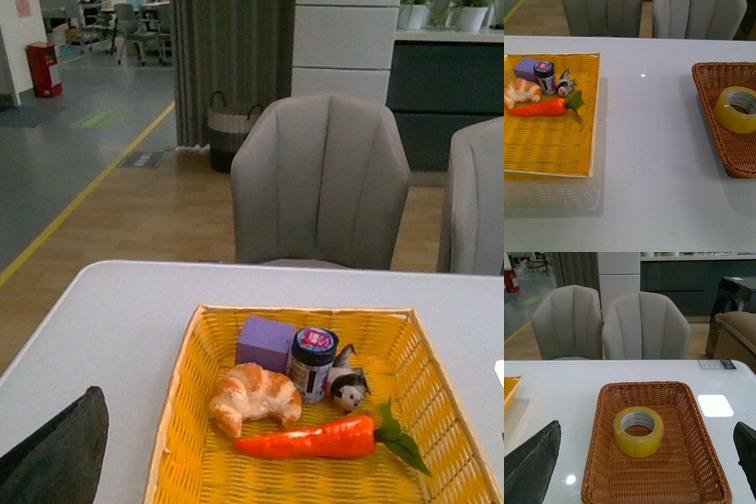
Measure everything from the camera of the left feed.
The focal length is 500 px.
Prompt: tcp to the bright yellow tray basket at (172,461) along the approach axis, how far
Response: 23.4 centimetres.

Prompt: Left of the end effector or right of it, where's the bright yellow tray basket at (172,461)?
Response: Left.

